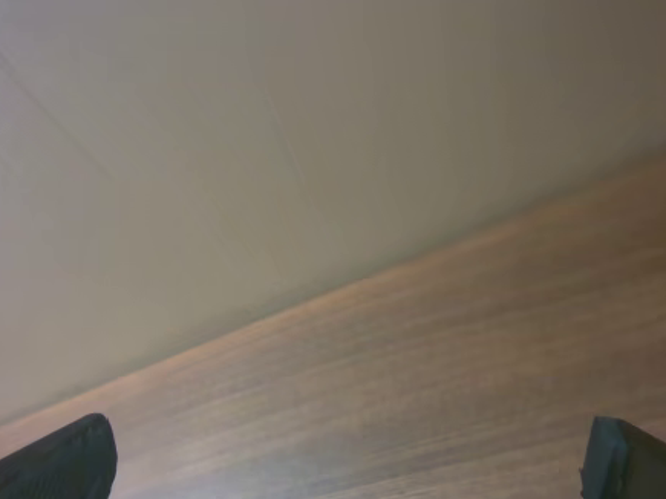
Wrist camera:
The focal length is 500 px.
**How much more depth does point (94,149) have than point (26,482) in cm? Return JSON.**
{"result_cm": 41.5}

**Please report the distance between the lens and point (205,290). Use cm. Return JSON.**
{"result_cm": 60.6}

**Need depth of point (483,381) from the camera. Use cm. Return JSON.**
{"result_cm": 40.8}

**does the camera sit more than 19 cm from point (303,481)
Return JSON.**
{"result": true}

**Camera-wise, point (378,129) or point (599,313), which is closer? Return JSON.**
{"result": "point (599,313)"}

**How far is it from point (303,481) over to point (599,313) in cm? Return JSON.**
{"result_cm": 29.0}

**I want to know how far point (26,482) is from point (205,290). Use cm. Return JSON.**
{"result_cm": 54.6}

